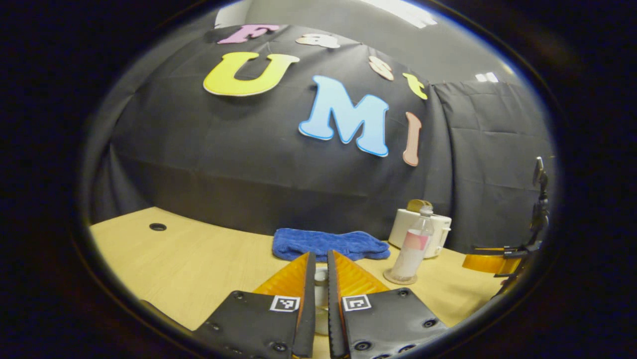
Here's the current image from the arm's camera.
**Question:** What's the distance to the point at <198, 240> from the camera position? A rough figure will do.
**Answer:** ~29 cm

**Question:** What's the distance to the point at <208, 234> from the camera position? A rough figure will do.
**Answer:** ~34 cm

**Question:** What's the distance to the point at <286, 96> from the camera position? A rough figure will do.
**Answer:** ~47 cm

